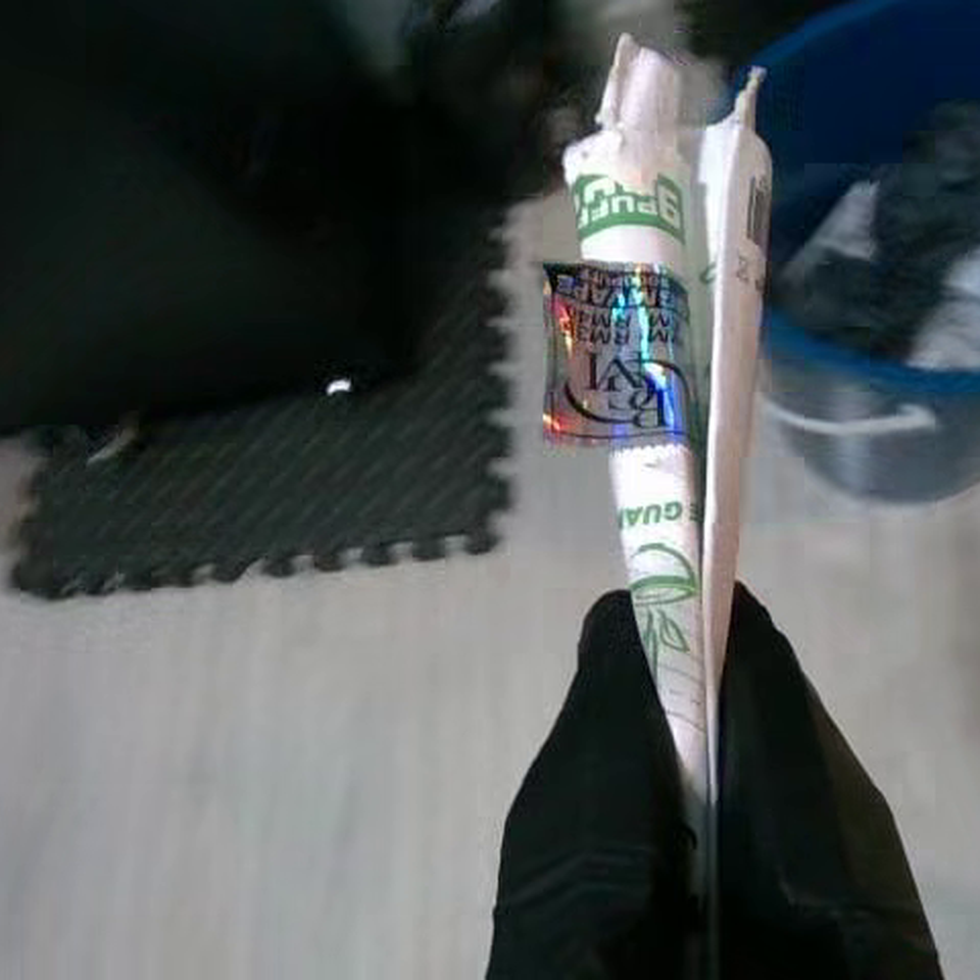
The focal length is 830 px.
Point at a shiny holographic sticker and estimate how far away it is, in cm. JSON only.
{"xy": [619, 386], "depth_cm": 8.8}
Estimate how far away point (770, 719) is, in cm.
6.8
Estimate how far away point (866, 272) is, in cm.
59.1
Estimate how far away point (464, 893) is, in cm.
71.7
